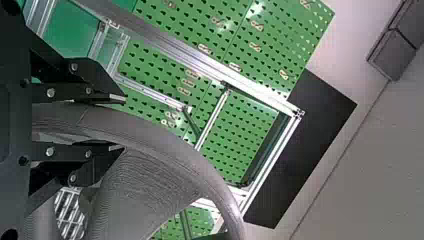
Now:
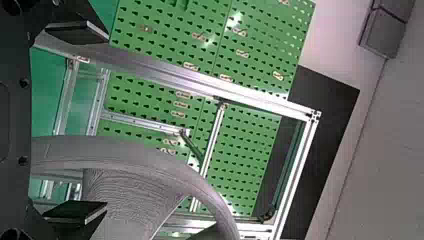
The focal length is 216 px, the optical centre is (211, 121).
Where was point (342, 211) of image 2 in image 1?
[314, 211]
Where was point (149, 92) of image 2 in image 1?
[161, 65]
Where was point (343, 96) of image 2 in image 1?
[340, 106]
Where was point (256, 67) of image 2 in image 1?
[265, 62]
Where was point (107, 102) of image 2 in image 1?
[121, 66]
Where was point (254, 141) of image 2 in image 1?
[248, 131]
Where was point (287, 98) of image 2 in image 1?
[287, 97]
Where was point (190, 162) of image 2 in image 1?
[186, 137]
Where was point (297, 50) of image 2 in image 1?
[307, 54]
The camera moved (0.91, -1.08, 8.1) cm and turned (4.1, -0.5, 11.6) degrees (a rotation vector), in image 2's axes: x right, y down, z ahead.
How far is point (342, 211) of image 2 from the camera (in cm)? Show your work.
In image 1: (314, 211)
Lens distortion: small
Without the rotation = (314, 211) rotated by (-4.1, 0.5, -11.6) degrees = (338, 206)
Disparity in y = 206 - 211 = -5 px, too small to triangulate
Depth by eye ~ 168.4 cm
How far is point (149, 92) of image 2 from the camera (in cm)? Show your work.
In image 1: (161, 65)
Lens distortion: small
Without the rotation = (161, 65) rotated by (-4.1, 0.5, -11.6) degrees = (155, 92)
Disparity in x = 155 - 149 = 6 px, too small to triangulate
Depth by eye ~ 104.7 cm
